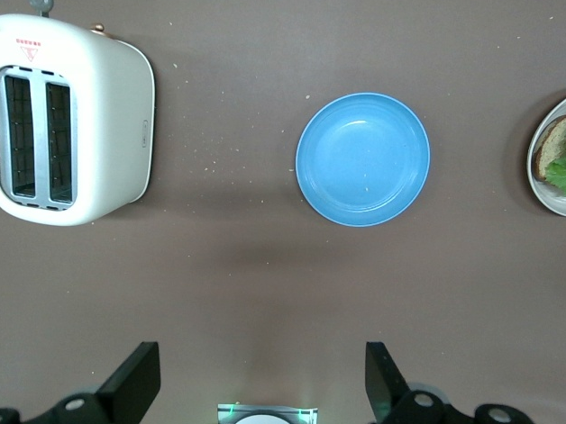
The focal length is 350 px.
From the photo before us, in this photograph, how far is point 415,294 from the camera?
23.65 inches

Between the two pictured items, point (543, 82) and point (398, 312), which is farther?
point (398, 312)

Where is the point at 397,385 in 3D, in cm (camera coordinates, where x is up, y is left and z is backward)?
(-5.8, -3.8, -11.3)

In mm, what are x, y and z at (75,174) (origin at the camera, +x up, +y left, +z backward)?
(42, 230, -387)

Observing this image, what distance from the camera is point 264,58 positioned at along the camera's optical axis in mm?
502

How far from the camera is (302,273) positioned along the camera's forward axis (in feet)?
1.95

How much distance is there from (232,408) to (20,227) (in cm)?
50.3

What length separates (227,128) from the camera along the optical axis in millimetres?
529

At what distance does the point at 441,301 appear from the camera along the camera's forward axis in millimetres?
603

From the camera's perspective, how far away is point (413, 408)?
9.9 centimetres

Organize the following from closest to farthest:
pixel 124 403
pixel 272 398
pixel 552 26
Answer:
pixel 124 403
pixel 552 26
pixel 272 398

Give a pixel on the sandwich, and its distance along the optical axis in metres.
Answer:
(554, 151), 0.510 metres

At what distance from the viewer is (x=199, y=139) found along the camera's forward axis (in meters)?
0.53

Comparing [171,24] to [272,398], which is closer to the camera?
[171,24]

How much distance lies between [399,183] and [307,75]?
0.700ft

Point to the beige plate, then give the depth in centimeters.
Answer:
(541, 189), 52.8 centimeters

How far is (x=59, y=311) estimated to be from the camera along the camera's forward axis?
0.62 metres

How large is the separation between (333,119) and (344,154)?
2.18 inches

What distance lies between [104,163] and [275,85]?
25.7cm
